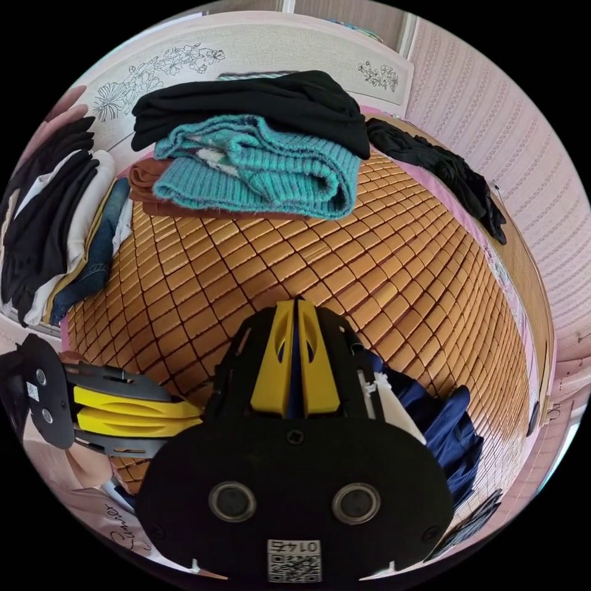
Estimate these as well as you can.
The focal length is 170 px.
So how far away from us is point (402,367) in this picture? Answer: Depth: 6.5in.
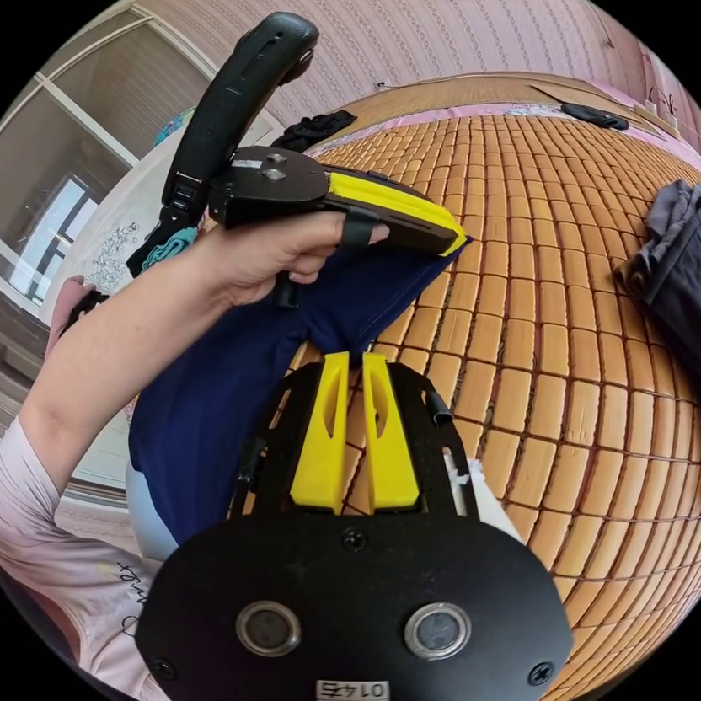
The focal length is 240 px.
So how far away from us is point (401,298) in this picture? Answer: Depth: 7.5in.
